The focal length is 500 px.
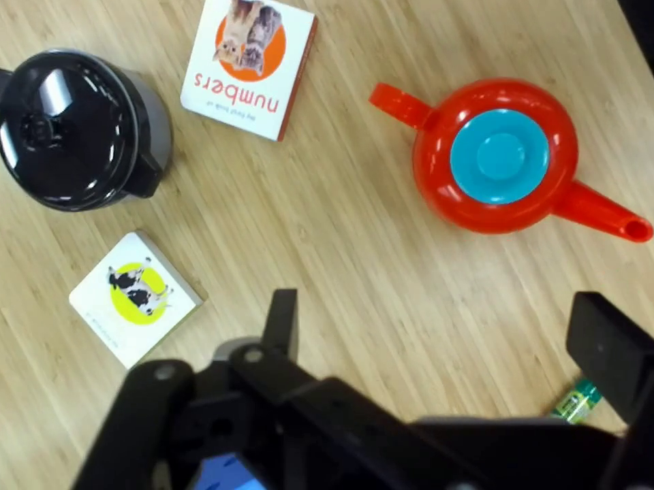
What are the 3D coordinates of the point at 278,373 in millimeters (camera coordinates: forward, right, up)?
(109, -10, -28)

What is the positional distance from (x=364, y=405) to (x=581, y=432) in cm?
4.2

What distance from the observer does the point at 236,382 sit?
111mm

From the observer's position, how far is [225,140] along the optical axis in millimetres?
434

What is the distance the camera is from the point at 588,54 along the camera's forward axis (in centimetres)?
35.8

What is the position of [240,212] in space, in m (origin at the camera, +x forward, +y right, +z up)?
(0.440, -0.075, 0.028)

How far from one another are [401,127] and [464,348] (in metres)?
0.188

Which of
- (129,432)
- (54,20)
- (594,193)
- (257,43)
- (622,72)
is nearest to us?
(129,432)

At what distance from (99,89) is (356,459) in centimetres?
37.8

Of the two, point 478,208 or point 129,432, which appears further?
point 478,208

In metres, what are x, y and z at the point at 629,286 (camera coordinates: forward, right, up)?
(0.374, 0.231, -0.032)

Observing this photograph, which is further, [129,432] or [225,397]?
[225,397]

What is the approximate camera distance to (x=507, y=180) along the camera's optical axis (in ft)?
0.974

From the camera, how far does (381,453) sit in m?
0.079

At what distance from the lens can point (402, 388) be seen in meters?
0.426

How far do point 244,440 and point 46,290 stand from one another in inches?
18.25

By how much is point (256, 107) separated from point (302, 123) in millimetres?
39

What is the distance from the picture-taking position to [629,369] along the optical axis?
0.413 ft

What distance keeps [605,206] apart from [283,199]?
0.802ft

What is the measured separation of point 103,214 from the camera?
1.553 ft

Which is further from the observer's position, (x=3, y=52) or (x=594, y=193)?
(x=3, y=52)

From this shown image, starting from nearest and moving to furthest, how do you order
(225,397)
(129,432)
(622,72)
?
(129,432)
(225,397)
(622,72)

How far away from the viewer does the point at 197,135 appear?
17.30 inches
